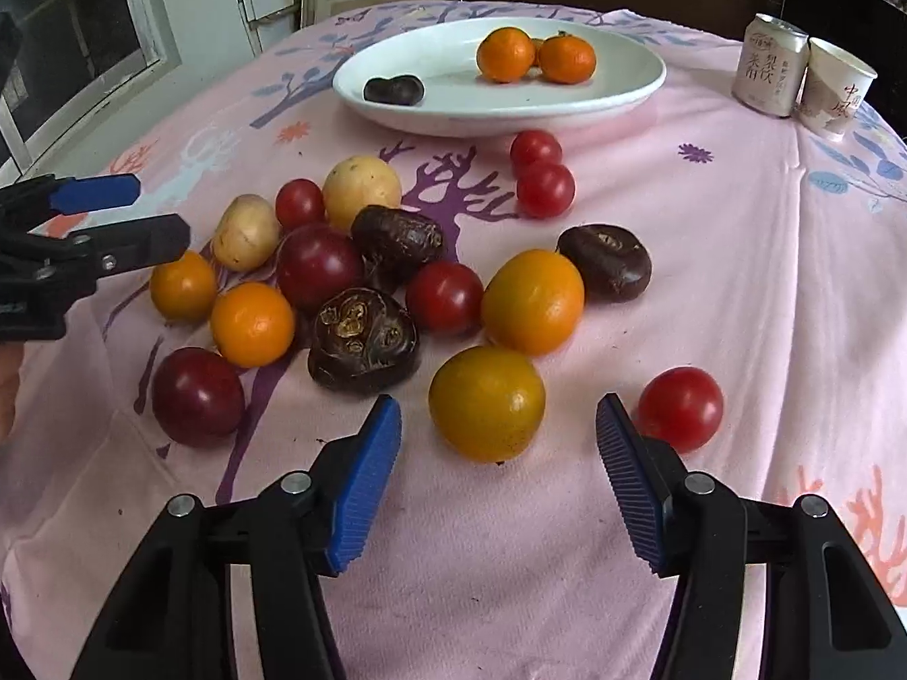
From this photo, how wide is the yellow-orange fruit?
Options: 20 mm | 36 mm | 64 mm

36 mm

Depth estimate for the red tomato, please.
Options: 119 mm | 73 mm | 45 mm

119 mm

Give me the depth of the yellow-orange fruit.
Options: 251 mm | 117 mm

117 mm

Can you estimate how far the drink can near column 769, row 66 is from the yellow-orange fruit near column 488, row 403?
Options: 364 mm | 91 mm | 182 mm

364 mm

